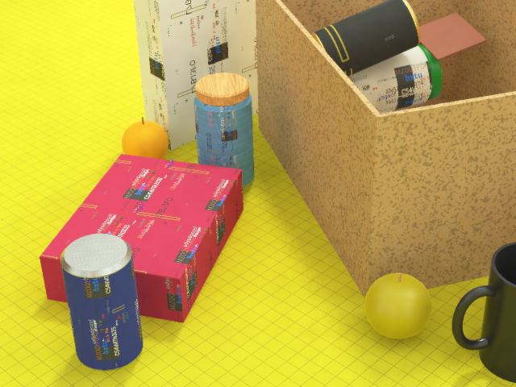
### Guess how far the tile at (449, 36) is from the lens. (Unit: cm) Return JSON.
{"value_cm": 119.8}

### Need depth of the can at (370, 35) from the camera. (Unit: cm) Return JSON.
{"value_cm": 110.6}

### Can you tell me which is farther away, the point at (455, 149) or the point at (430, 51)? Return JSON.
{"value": "point at (430, 51)"}

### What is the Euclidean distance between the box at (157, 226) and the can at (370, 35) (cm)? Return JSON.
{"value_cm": 34.7}

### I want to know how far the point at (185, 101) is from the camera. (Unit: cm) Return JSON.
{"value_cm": 123.2}

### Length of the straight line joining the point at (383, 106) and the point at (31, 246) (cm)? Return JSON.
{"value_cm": 46.9}

